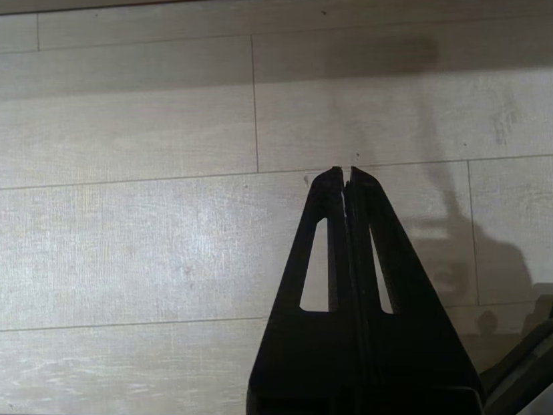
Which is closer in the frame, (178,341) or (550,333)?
(550,333)

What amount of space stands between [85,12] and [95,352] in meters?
0.474

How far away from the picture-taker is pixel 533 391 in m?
0.332

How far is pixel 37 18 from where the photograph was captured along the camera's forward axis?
2.074 feet

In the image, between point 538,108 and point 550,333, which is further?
point 538,108

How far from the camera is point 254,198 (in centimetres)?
59.6

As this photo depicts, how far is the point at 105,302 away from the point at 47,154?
223mm

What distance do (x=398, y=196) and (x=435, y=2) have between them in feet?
0.897

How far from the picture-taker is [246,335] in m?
0.589

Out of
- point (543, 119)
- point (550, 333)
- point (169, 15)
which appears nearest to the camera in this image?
point (550, 333)

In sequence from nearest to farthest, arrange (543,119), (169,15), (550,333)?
(550,333), (543,119), (169,15)

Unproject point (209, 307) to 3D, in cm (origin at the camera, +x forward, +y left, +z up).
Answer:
(59.6, 8.9, -13.4)

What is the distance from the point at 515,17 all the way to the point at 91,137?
0.610 m

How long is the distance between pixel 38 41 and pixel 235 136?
1.029ft

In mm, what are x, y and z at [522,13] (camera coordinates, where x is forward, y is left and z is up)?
(565, -338, 267)

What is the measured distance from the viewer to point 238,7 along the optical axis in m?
0.607

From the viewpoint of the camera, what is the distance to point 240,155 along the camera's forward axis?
60.0 cm

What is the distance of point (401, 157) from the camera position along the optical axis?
57.9 centimetres

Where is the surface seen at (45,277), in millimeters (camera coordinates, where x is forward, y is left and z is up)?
(622, 318, -95)

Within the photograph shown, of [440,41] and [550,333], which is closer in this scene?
[550,333]

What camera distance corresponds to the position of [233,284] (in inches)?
23.38

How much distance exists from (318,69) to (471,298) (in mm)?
373

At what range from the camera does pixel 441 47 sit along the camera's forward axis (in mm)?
576
